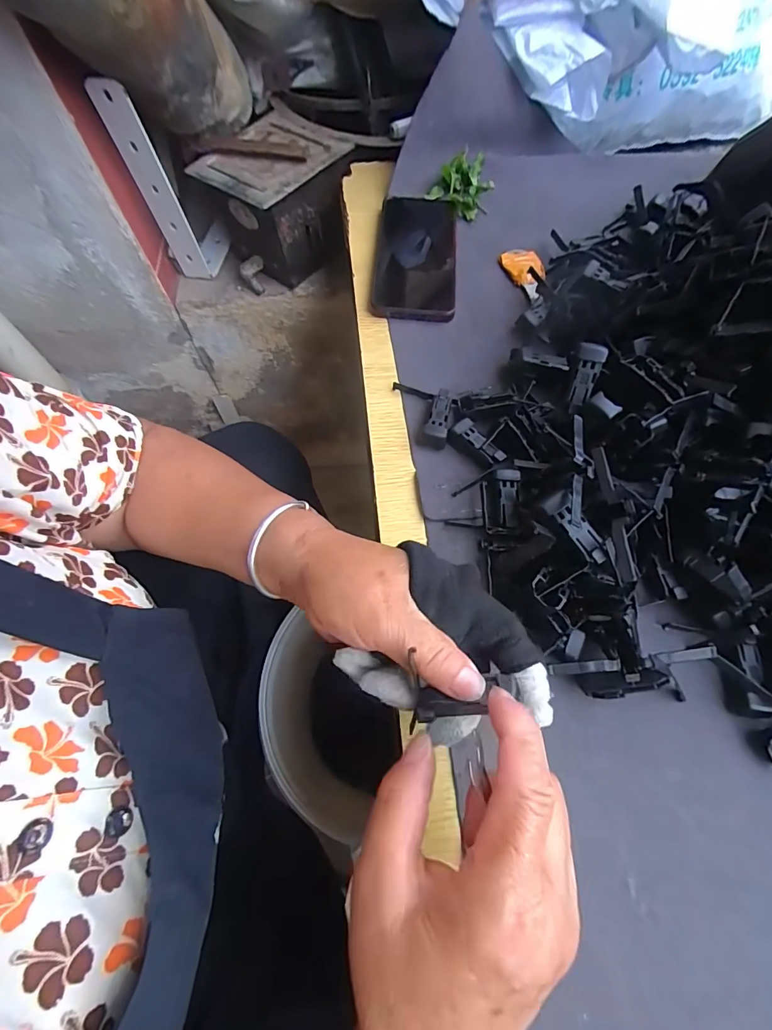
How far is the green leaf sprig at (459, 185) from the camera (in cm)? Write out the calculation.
Endpoints: (483, 154), (452, 206)
Physical size ≈ 6.5 cm
Size in pixels = √((483 - 452)² + (206 - 154)²) = 61 px
Focal length ≈ 430 px
Distance from the camera = focal length × physical size / size in pixels = 430 × 6.5 / 61 = 45.8 cm
